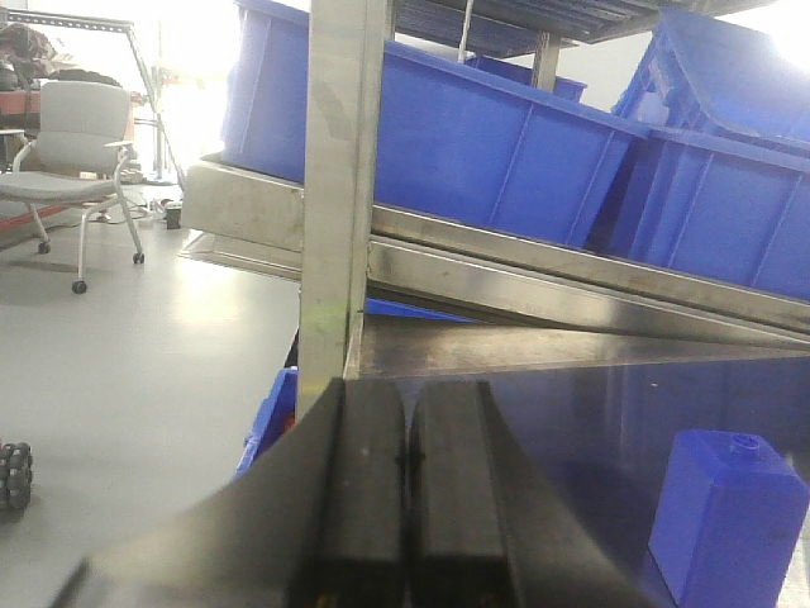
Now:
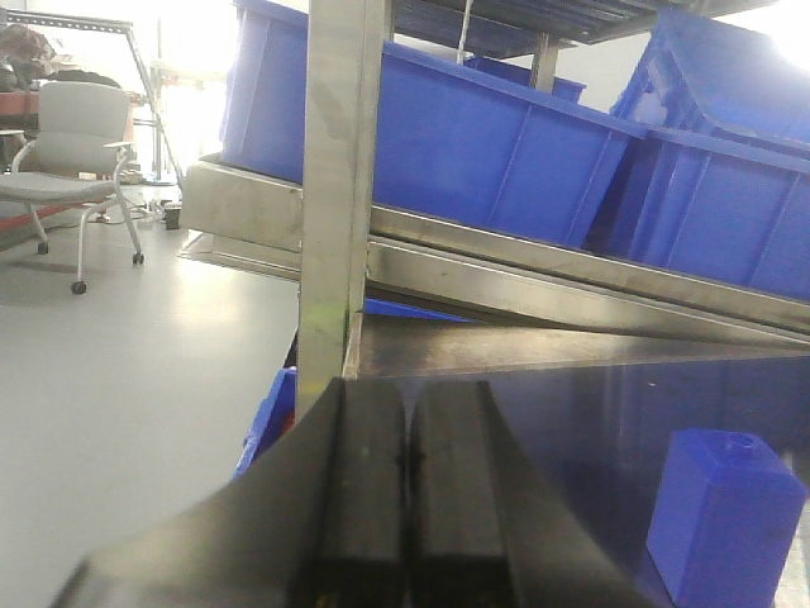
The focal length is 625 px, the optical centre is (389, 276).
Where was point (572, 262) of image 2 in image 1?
[574, 262]
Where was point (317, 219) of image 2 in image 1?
[318, 219]
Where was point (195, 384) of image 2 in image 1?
[196, 384]
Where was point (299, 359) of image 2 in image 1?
[300, 358]
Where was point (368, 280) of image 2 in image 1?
[370, 280]
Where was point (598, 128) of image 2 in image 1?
[599, 127]
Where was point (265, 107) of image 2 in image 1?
[266, 106]
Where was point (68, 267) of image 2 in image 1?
[69, 267]
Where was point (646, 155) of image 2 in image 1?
[648, 154]
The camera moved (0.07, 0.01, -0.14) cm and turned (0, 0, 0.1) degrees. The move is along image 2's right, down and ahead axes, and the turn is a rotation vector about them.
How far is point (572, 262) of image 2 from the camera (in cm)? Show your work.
Same point in image 1: (574, 262)
Lens distortion: small
With the camera's turn undone = (574, 262) rotated by (0, 0, -0.1) degrees = (574, 262)
Parallax in x = 574 − 572 = 2 px, too small to triangulate
Depth ≈ 66.3 cm
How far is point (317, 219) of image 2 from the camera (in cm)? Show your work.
Same point in image 1: (318, 219)
Lens distortion: small
With the camera's turn undone = (318, 219) rotated by (0, 0, -0.1) degrees = (318, 219)
Parallax in x = 318 − 317 = 1 px, too small to triangulate
Depth ≈ 58.6 cm
